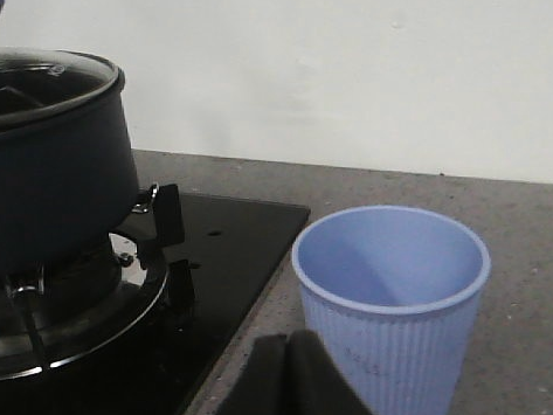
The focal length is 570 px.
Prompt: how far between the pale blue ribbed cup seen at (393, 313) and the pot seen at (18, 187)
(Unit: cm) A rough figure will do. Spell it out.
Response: Twenty-one centimetres

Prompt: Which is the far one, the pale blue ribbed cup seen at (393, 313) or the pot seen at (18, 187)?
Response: The pot

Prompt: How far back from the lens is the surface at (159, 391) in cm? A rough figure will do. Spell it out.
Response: Thirty-two centimetres

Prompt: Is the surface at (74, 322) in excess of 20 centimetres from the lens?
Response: Yes

